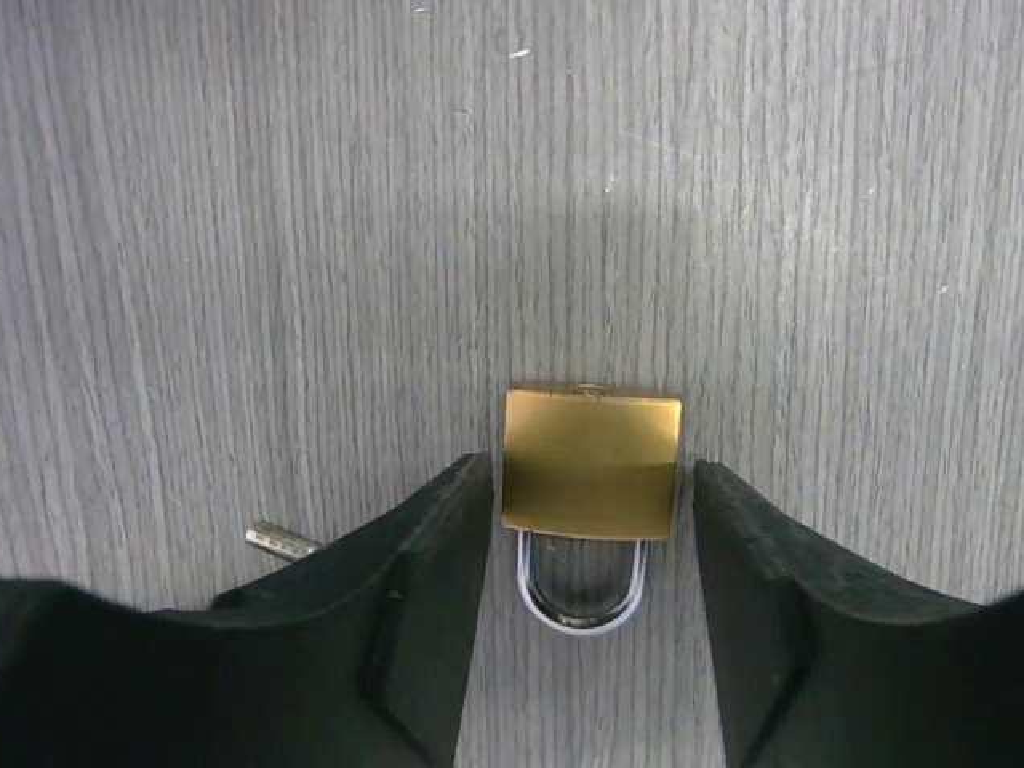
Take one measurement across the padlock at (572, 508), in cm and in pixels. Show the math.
Actual size ~ 3.6 cm
Edges: (503, 506), (671, 513)
Size in pixels = sqrt((671 - 503)**2 + (513 - 506)**2) = 168 px
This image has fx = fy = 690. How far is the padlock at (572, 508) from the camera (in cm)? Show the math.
Distance from the camera = focal length * actual size / size in pixels = 690 * 3.6 / 168 = 14.8 cm
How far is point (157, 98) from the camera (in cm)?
14.6
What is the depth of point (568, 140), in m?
0.145
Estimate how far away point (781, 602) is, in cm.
7.7
